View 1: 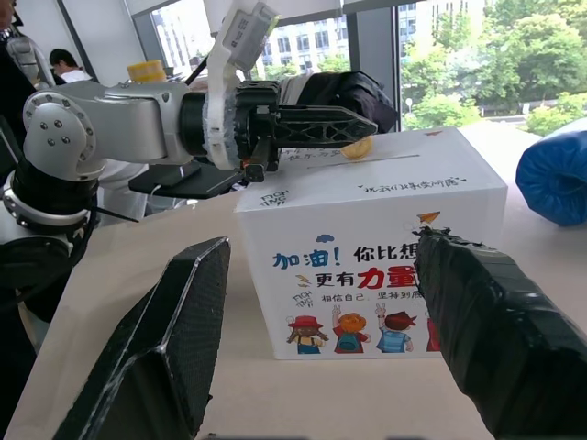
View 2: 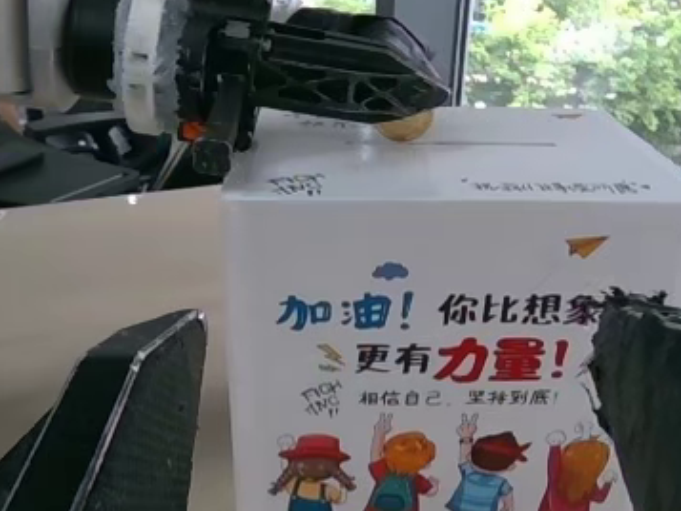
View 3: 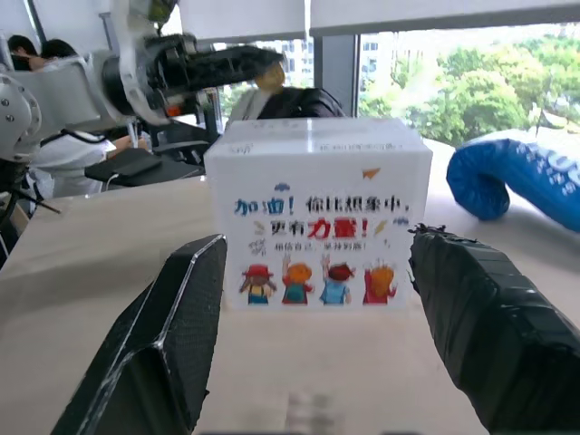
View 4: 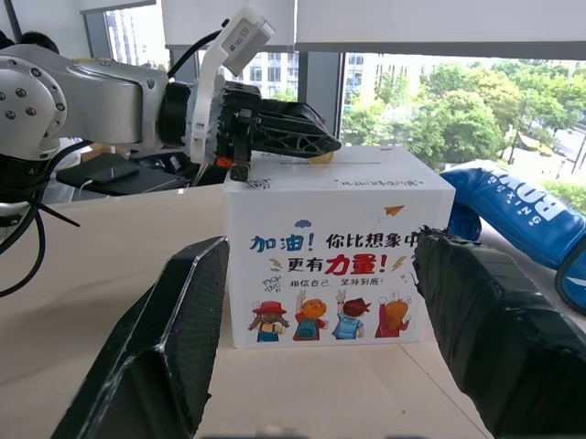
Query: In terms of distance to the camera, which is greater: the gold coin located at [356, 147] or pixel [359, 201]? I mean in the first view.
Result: gold coin located at [356, 147]
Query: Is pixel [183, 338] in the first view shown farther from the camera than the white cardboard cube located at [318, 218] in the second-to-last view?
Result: No
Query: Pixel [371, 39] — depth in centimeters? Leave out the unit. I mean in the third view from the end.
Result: 27.7
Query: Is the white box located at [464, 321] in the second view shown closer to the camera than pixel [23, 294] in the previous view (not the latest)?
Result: Yes
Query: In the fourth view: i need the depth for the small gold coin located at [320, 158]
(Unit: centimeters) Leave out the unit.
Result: 29.9
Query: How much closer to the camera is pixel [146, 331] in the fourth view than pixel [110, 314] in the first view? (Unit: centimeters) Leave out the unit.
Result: 33.1
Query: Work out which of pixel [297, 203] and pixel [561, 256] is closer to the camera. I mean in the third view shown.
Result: pixel [297, 203]
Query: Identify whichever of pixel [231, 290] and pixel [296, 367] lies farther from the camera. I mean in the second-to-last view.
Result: pixel [231, 290]
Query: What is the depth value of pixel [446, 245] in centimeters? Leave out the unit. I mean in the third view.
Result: 8.4
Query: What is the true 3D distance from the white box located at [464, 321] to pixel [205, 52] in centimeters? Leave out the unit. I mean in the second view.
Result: 13.0
